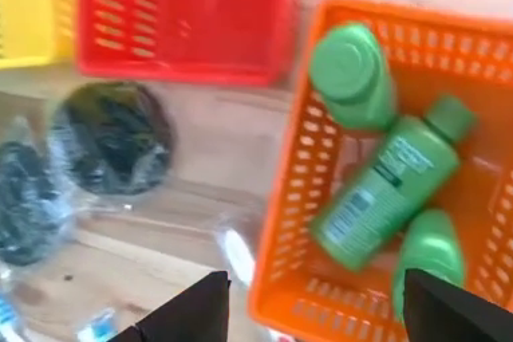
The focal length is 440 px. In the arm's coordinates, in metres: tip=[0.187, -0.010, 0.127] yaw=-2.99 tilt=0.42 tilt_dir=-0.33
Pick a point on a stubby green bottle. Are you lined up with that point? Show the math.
Stubby green bottle: at (429, 252)
Going straight down, the gripper lands at: (389, 212)
Error right in the picture ≈ 0.021 m
Error up in the picture ≈ -0.009 m
Picture right, in the arm's axes = (cos(yaw), sin(yaw)) = (cos(-2.99), sin(-2.99)) = (-0.989, -0.151)
Picture up, in the arm's axes = (-sin(yaw), cos(yaw)) = (0.151, -0.989)
Move = error right × picture right + error up × picture up = 0.021 × (-0.989, -0.151) + (-0.009) × (0.151, -0.989) = (-0.022, 0.006) m
Goal = tip + move = (0.187, -0.010) + (-0.022, 0.006) = (0.165, -0.004) m
Length of the move = √((-0.022)² + 0.006²) = 0.023 m
Lined up (within 0.02 m)? 0.023 ≥ 0.02, so no
